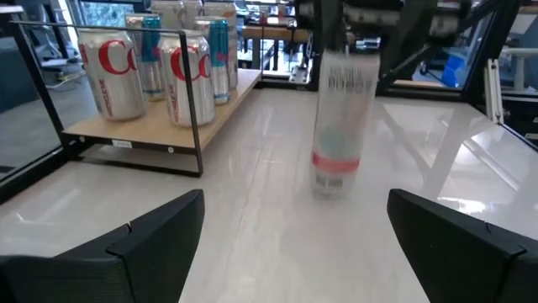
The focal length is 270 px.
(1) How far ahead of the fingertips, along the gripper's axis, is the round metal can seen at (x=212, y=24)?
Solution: 35.4 cm
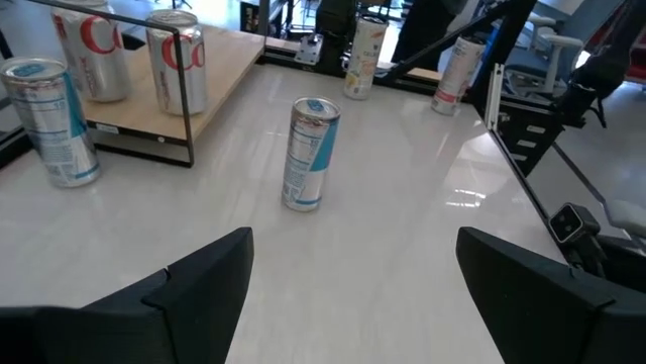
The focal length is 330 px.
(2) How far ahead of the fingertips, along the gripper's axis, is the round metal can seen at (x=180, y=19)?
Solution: 34.2 cm
